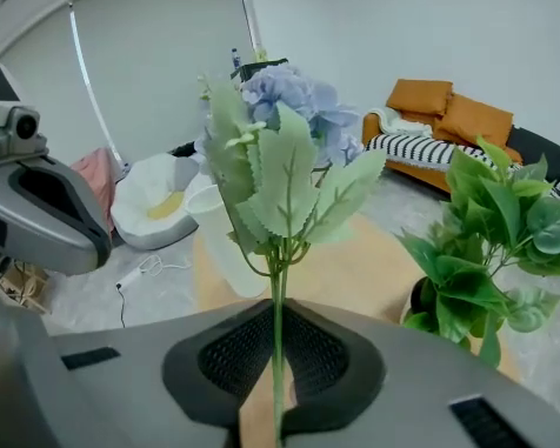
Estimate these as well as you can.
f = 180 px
Of the blooms at (299, 91) and the spot at (342, 52), which has the smaller depth?
Answer:
the blooms at (299, 91)
What distance separates the spot at (381, 315) from the camera?
Answer:
11.7 inches
Is it the spot at (381, 132) or the spot at (255, 144) that's closer to the camera?
Answer:
the spot at (255, 144)
How far is the spot at (354, 71) from where the picture was taken?
Answer:
63.3 inches
Can you tell how far the spot at (345, 299) is from the camera?
Answer:
13.4 inches
